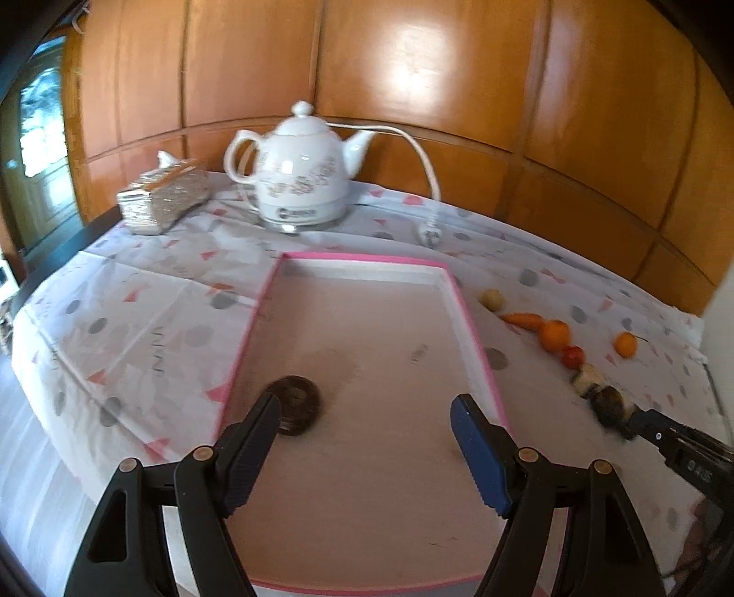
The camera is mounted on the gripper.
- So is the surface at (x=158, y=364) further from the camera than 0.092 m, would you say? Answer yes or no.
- yes
